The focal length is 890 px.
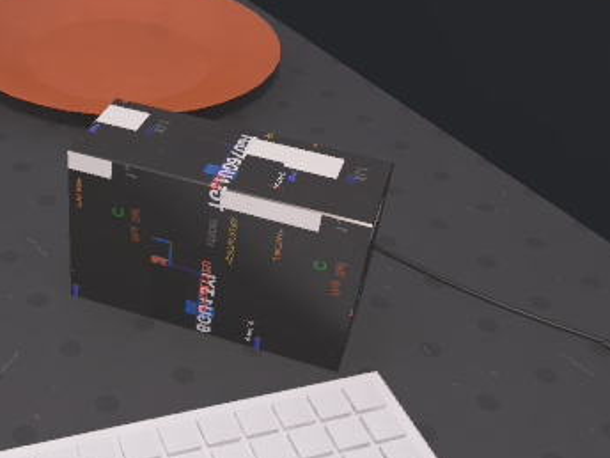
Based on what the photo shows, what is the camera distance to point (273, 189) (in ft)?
1.401

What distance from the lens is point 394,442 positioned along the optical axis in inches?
16.27

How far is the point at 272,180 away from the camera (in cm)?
43.3

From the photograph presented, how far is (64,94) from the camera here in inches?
25.82

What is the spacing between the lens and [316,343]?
0.461 meters

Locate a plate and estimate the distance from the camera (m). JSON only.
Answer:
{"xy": [116, 43], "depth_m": 0.743}

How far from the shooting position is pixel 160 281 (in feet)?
1.519

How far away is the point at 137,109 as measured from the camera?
1.548ft
